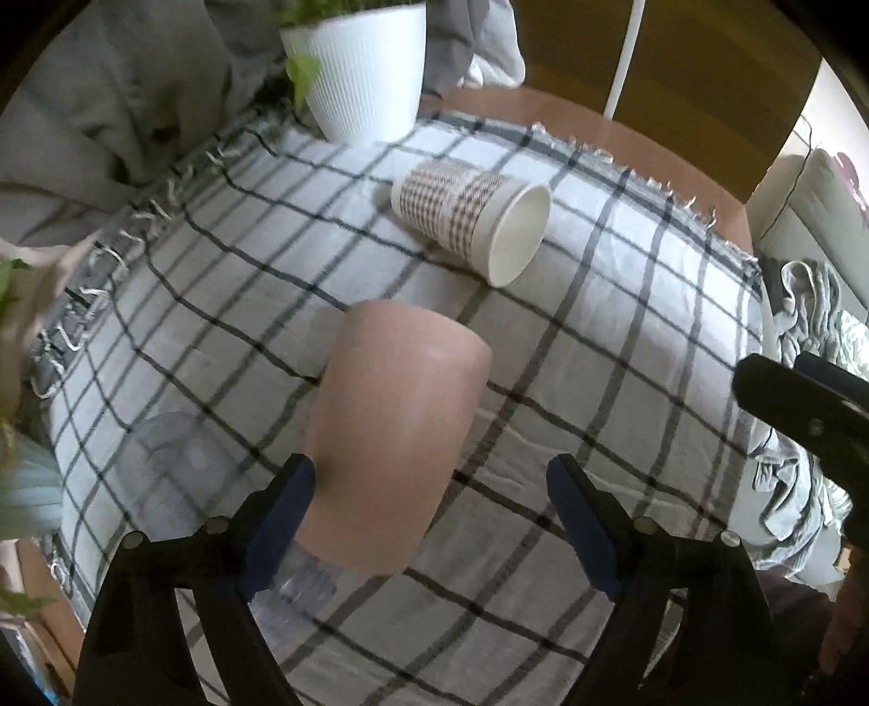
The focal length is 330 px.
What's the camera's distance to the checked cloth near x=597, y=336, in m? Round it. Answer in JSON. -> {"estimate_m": 0.20}
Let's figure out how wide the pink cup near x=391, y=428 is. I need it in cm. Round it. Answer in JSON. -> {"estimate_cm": 6}
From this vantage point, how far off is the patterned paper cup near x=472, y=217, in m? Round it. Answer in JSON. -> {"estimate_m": 0.17}
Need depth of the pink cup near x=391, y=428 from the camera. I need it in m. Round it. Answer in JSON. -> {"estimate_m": 0.12}
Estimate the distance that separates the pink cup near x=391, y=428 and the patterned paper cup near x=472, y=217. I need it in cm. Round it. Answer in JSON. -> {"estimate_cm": 12}
